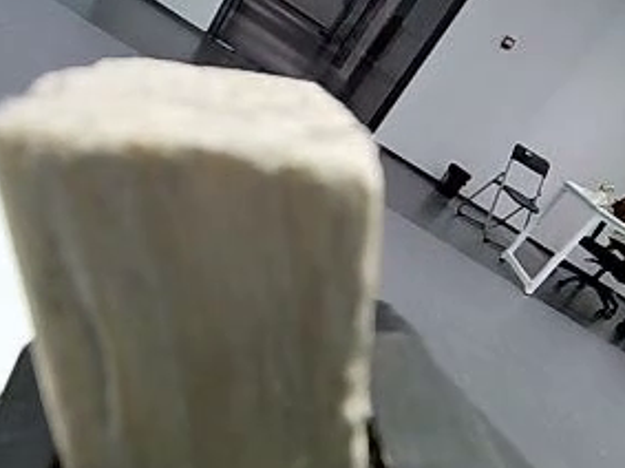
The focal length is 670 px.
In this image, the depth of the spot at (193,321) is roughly 5 cm.
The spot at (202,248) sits 5 cm from the camera.
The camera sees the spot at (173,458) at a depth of 5 cm.
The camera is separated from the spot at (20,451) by 6 cm.
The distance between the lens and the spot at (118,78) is 6 cm.
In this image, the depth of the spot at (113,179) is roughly 5 cm.
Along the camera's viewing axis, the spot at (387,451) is 6 cm out.
